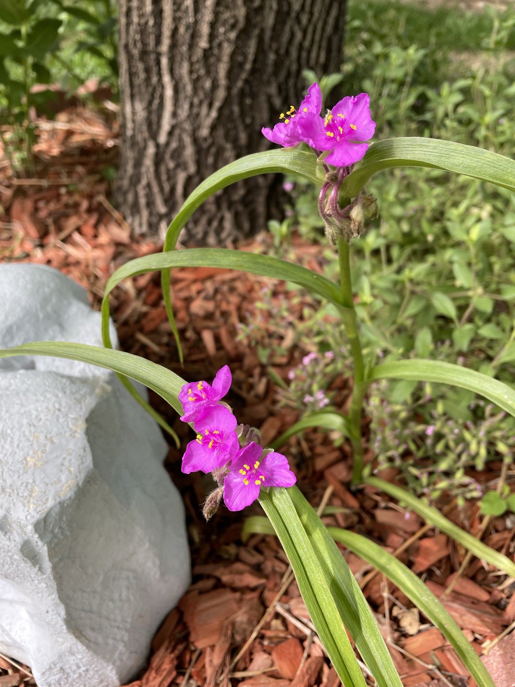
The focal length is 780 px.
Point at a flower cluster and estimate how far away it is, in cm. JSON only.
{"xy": [228, 447], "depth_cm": 31.6}
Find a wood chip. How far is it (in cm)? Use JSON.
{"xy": [288, 657], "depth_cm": 41.9}
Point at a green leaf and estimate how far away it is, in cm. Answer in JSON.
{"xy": [226, 262], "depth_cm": 36.5}
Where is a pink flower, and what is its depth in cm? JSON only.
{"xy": [340, 130], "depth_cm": 30.6}
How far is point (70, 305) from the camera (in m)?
0.478
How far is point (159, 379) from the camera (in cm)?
34.2
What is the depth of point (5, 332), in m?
0.438
